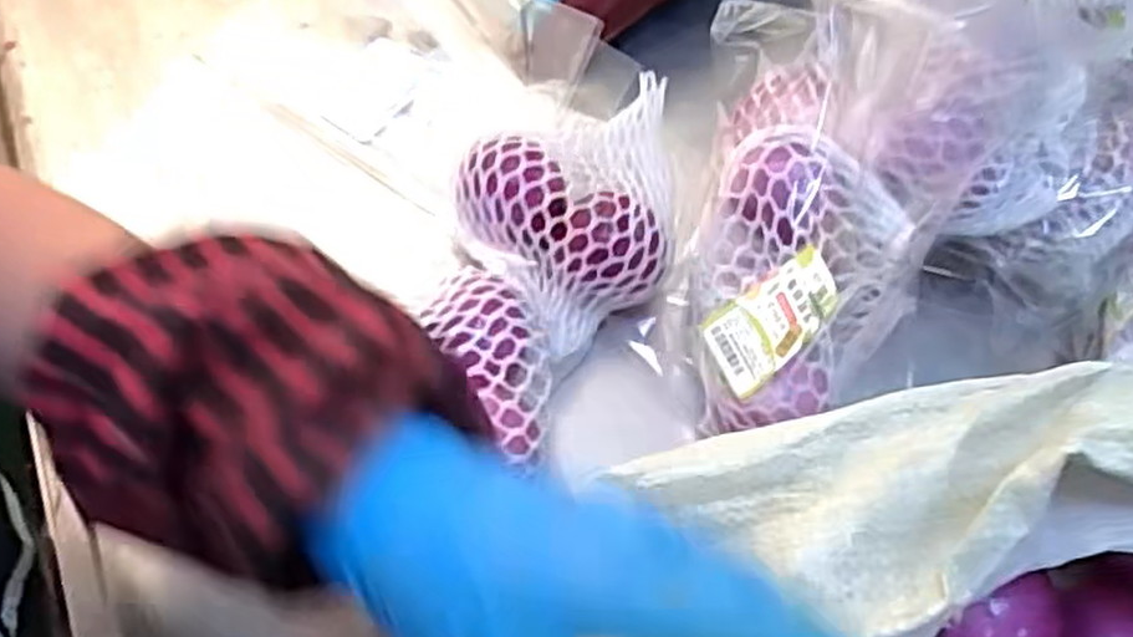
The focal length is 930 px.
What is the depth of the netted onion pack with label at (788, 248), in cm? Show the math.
Opposite edges: (783, 66), (814, 413)
True size ≈ 20.4 cm
Apparent size = √((814 − 783)² + (413 − 66)²) = 348 px
Depth = focal length × true size / apparent size = 930 × 20.4 / 348 = 54.5 cm
